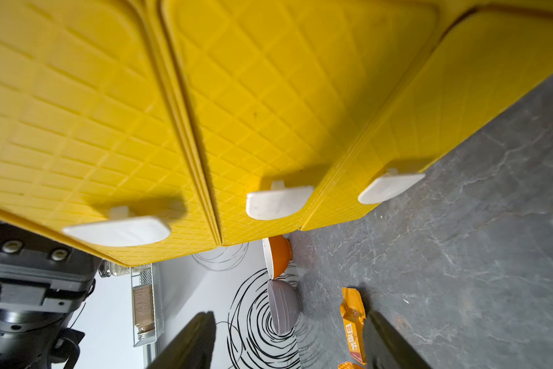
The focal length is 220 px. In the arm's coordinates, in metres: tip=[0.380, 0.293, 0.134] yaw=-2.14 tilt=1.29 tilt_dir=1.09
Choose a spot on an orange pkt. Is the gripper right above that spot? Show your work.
Orange pkt: pixel (353, 328)
Going straight down, the gripper lands at: (499, 261)
Offset right in the picture ≈ -0.067 m
Offset up in the picture ≈ -0.165 m
Picture right, in the arm's axes = (cos(yaw), sin(yaw)) = (cos(-2.14), sin(-2.14)) = (-0.539, -0.842)
Picture up, in the arm's axes = (-sin(yaw), cos(yaw)) = (0.842, -0.539)
Move = offset right * picture right + offset up * picture up = -0.067 * (-0.539, -0.842) + (-0.165) * (0.842, -0.539) = (-0.103, 0.145) m
Target = tip + move = (0.380, 0.293) + (-0.103, 0.145) = (0.277, 0.438) m
Distance to move = sqrt((-0.103)^2 + 0.145^2) = 0.178 m
Lined up (within 0.02 m)? 0.178 >= 0.02, so no
